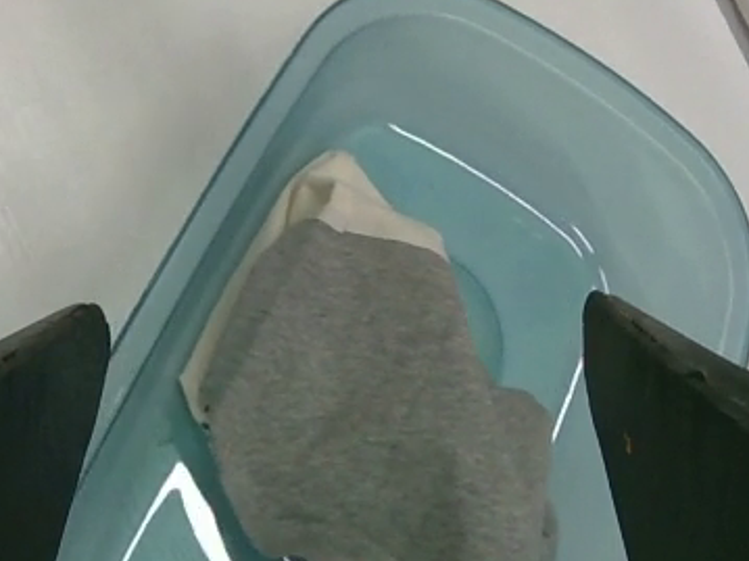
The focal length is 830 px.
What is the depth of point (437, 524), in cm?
31.7
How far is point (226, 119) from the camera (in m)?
0.396
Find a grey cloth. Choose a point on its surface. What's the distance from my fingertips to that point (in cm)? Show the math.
Where the fingertips would meet: pixel (342, 319), depth ≈ 14.9 cm
Grey cloth: pixel (378, 461), depth ≈ 32.6 cm
Ahead = object depth - fingertip depth = 32.6 - 14.9 = 17.7 cm
Right of the fingertips ≈ 0.8 cm
Down from the fingertips ≈ 7.9 cm
Distance = sqrt(ahead^2 + right^2 + down^2) = sqrt(17.7^2 + 0.8^2 + 7.9^2) = 19.4 cm
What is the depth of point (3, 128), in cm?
35.1
